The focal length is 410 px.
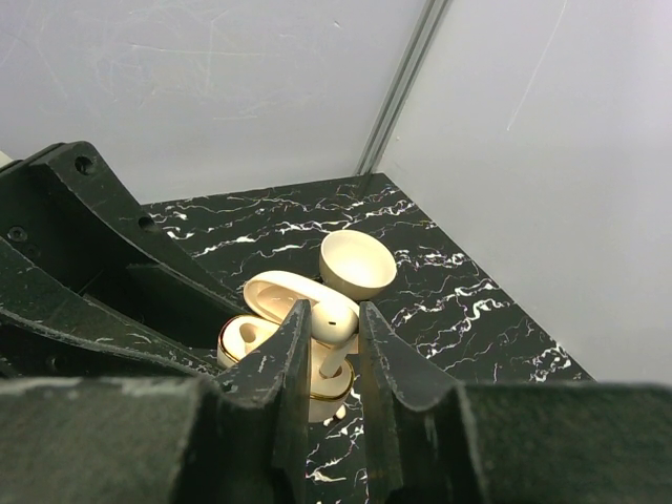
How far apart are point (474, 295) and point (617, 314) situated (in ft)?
0.70

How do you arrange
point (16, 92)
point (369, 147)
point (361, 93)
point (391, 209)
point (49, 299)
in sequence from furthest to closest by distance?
point (369, 147) > point (391, 209) > point (361, 93) > point (16, 92) > point (49, 299)

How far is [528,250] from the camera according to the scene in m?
0.71

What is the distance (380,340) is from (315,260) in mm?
552

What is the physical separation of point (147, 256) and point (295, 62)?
57.2 centimetres

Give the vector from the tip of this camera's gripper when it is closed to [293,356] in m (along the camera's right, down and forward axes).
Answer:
(-0.009, 0.004, -0.055)

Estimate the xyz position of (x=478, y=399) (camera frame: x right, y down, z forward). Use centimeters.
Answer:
(1.1, 1.1, 3.3)

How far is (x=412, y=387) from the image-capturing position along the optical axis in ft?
0.24

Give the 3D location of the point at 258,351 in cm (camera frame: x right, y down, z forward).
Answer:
(-1.9, 2.2, 9.7)

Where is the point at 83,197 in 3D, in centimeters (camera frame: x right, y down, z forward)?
(-9.8, -2.2, 15.5)

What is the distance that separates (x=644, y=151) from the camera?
54.7 centimetres

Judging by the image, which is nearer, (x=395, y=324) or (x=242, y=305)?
(x=242, y=305)

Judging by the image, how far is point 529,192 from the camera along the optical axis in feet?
2.23

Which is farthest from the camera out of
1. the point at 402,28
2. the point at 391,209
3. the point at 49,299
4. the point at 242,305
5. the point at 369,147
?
the point at 369,147

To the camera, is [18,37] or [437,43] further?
[437,43]

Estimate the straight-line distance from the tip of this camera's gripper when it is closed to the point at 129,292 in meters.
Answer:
0.10

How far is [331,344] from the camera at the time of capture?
5.64 inches

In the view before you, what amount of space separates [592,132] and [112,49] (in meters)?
0.65

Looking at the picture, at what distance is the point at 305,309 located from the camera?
0.13 m

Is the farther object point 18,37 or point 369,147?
point 369,147

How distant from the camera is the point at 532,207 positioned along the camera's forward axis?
0.68 meters

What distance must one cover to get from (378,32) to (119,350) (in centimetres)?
70.6

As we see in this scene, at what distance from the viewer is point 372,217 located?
0.79 m

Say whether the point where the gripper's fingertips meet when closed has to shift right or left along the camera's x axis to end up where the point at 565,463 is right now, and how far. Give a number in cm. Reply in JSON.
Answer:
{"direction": "right", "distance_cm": 1.8}

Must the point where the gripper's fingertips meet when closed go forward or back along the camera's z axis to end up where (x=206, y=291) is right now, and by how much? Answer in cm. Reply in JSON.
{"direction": "forward", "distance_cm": 2.0}

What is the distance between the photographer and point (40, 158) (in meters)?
0.15

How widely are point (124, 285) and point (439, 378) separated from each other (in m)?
0.15
